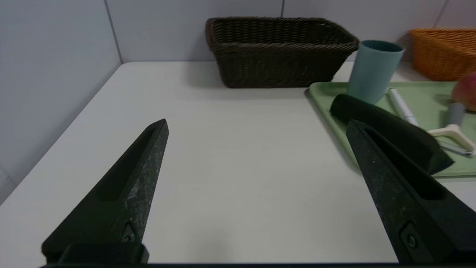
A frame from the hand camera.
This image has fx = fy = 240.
Measure the width of the brown basket located at x=276, y=52 from the image.
Answer:
25.6 cm
